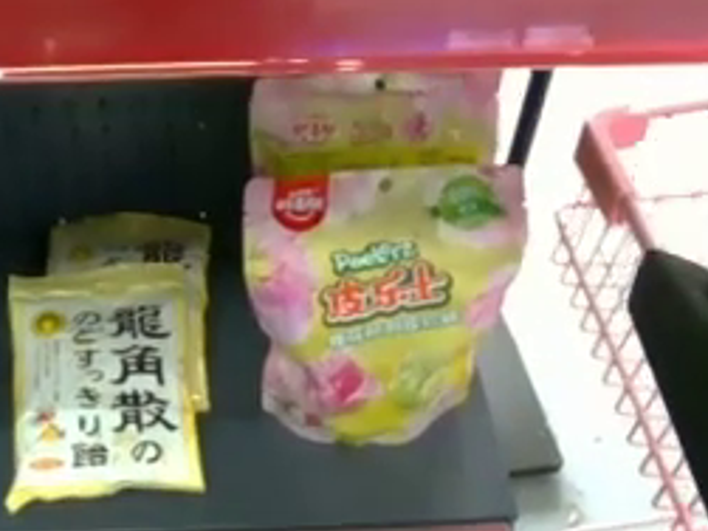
Input: Which object has the greater depth, the spot at pixel (370, 216) or the spot at pixel (74, 55)?
Output: the spot at pixel (370, 216)
Input: How far off is the spot at pixel (74, 55) from the spot at pixel (370, 216)?
Output: 0.292 m
Input: I want to know how far the spot at pixel (9, 120) is from the camera.
Output: 0.676 m
